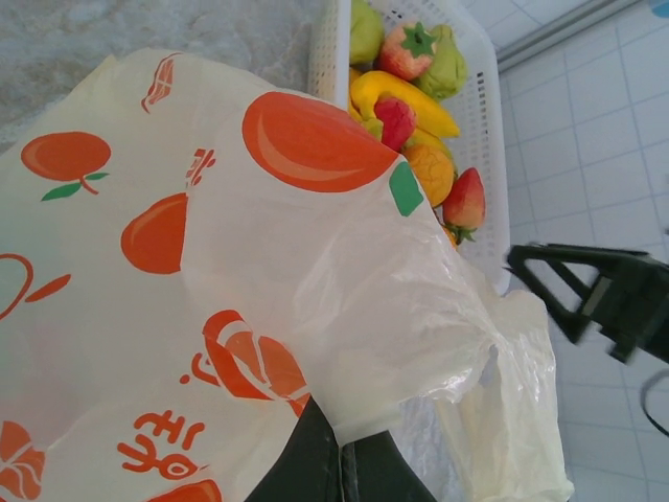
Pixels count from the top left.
Given the strawberry located at (408, 51) and the basket, the farther one from the lens is the basket.
The strawberry located at (408, 51) has a width of 5.2 centimeters.
